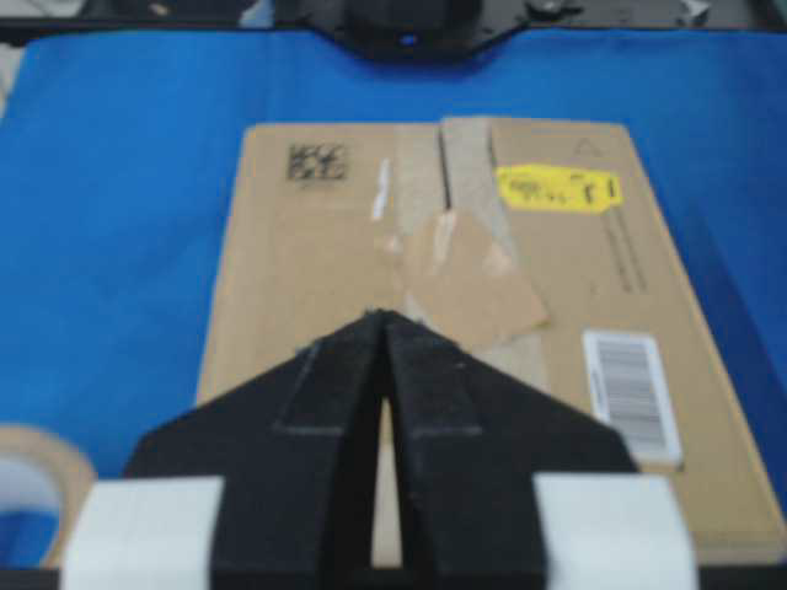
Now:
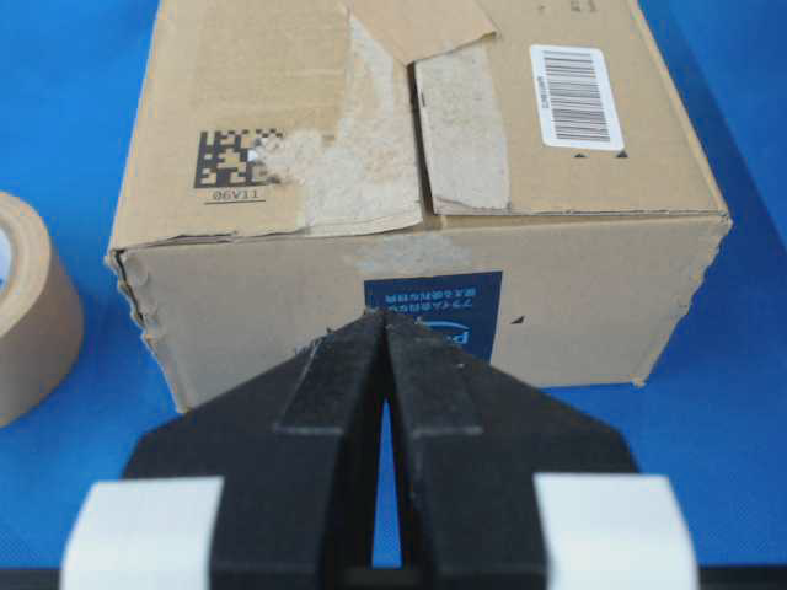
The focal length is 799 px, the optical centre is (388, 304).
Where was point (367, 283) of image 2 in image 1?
out of view
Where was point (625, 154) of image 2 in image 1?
[683, 467]
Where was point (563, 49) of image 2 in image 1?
[617, 338]
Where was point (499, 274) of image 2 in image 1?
out of view
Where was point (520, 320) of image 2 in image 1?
out of view
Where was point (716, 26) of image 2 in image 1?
[754, 251]
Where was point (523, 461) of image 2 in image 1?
on the gripper
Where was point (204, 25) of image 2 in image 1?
[263, 297]
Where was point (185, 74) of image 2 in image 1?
[244, 356]
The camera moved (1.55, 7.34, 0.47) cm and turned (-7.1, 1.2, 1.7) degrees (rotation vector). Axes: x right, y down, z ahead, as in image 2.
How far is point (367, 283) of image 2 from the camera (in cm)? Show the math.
In image 1: out of view, so can't triangulate
Depth ~ 27.7 cm
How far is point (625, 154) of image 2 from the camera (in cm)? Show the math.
In image 1: (683, 467)
Lens distortion: small
With the camera's turn undone = (683, 467) rotated by (7.1, -1.2, -1.7) degrees = (663, 357)
Shift in y = 357 - 154 = 203 px
Pixels from centre = 357 - 304 = 53 px
Depth = (focal length * move down - pixels from centre * move ahead) / shift = (799 * 7.34 - 53 * 0.47) / 203 = (5864.66 - 24.91) / 203 = 5839.75 / 203 = 28.8 cm
